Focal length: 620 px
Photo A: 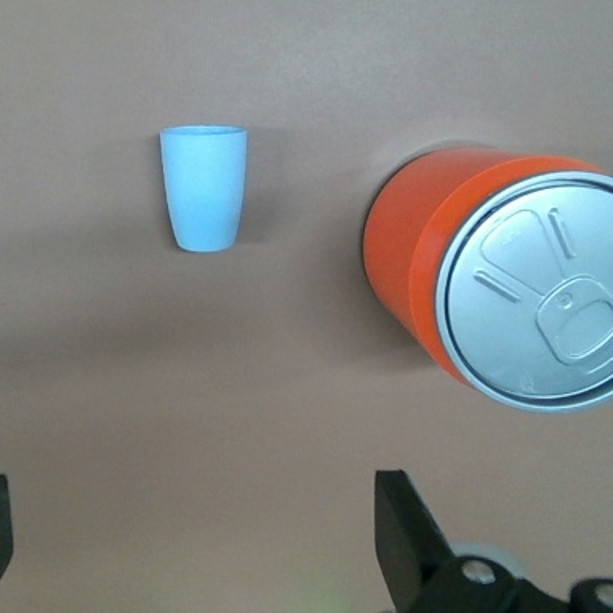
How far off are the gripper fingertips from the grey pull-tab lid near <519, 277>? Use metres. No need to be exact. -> 0.31 m
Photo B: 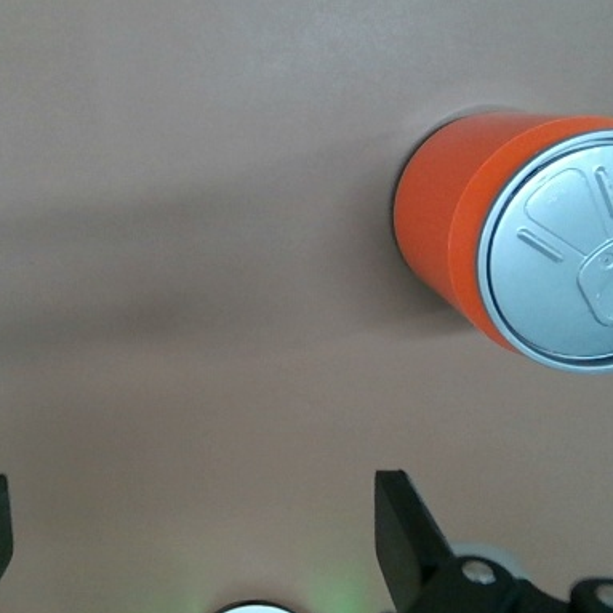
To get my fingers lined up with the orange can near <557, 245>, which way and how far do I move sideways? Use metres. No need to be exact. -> right by 0.22 m
